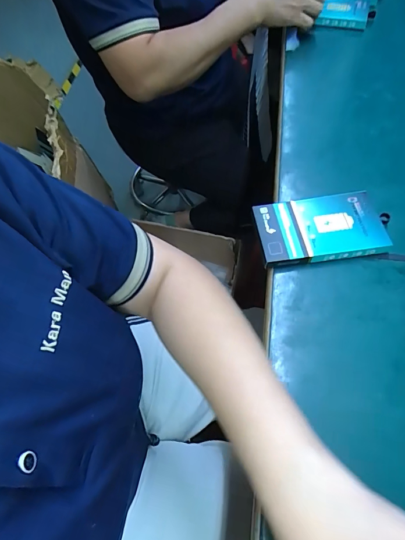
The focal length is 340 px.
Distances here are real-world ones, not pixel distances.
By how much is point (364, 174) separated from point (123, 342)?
33.2 centimetres

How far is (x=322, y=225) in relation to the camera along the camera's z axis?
0.360 metres

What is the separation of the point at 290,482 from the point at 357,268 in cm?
22.6

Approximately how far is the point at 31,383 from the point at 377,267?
0.326m

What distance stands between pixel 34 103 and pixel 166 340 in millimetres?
670

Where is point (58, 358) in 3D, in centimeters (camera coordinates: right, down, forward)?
(-9.4, 5.8, 22.1)

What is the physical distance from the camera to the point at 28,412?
20.0 cm

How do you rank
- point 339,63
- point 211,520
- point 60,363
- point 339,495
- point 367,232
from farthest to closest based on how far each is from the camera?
point 339,63
point 211,520
point 367,232
point 60,363
point 339,495

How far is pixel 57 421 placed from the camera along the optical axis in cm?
21.6

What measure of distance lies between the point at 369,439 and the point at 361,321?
102 mm

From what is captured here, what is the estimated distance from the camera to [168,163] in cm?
94.9

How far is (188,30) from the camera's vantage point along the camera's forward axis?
0.517 meters

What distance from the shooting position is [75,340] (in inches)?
9.19

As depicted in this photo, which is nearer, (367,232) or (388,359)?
(388,359)

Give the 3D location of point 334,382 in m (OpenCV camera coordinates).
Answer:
(0.115, 0.098, 0.293)

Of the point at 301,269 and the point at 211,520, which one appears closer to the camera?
the point at 301,269

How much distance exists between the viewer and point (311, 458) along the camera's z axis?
20.1 cm

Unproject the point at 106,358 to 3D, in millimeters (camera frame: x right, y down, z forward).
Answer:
(-73, 67, 256)

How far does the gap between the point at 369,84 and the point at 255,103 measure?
0.311m

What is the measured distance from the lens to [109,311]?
10.67 inches

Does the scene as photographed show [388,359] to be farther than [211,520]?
No

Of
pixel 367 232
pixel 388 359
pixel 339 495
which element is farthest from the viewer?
pixel 367 232

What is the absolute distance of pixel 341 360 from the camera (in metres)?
0.302
